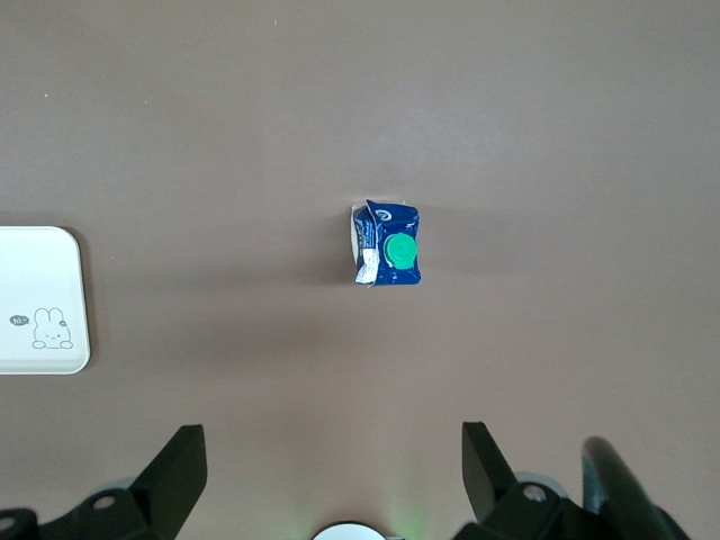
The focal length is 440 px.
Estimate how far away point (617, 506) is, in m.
0.104
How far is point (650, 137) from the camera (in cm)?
58.9
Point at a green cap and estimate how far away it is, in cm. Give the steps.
Pixel: (401, 248)
Endpoints: (400, 233), (400, 269)
Size in pixels = 269 - 233 = 36 px
True size: about 3.5 cm
Depth = focal length * true size / size in pixels = 440 * 3.5 / 36 = 42.8 cm
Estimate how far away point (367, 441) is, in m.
0.671
